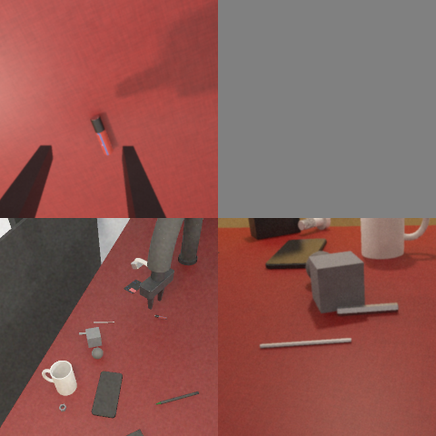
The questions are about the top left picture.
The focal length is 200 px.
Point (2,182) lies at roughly 0.237 m from the camera.
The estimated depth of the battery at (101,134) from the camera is 0.207 m.
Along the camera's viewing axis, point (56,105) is 0.203 m out.
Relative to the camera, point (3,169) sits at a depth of 0.230 m.
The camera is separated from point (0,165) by 0.227 m.
